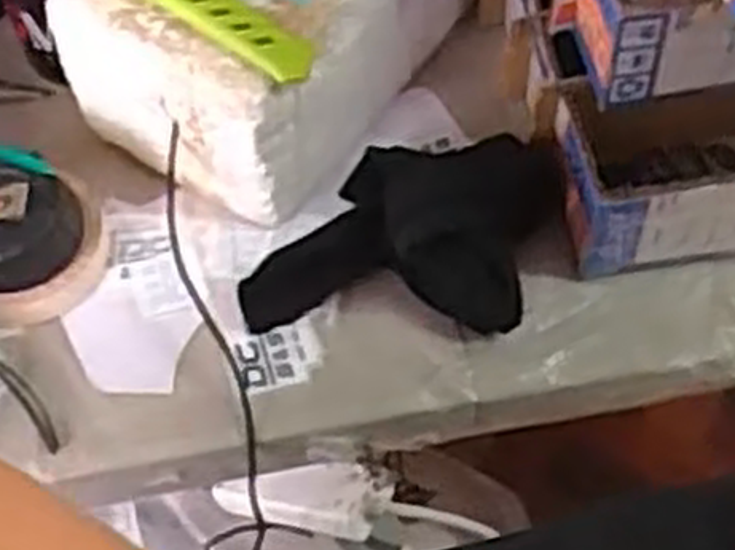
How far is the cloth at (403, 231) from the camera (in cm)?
68.0
